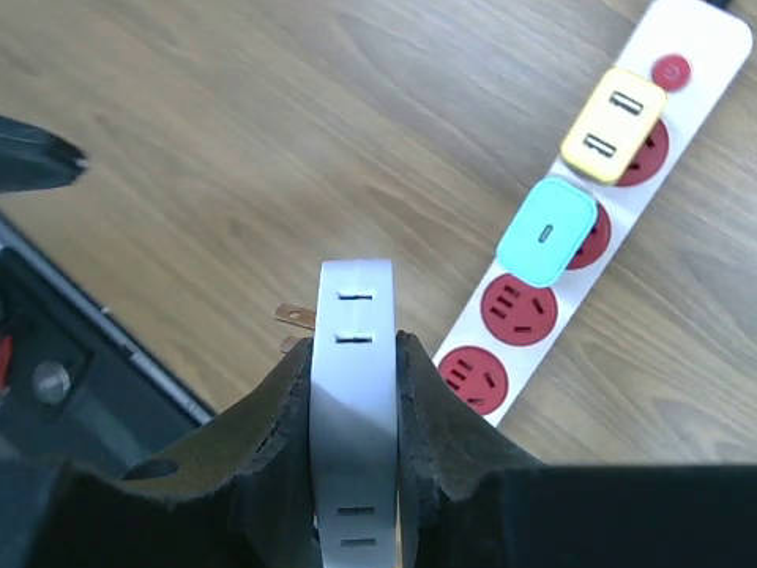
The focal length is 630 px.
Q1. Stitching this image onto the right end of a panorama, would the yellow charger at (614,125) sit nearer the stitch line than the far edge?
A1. no

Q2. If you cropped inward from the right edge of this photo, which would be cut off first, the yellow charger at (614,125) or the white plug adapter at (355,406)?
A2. the yellow charger

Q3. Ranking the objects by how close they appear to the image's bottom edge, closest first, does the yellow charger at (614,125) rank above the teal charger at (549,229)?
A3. no

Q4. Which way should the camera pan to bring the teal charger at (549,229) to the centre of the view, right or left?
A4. right

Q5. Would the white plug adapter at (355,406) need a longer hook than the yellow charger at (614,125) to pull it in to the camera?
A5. no

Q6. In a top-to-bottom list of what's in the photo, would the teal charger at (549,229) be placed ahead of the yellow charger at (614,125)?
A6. no

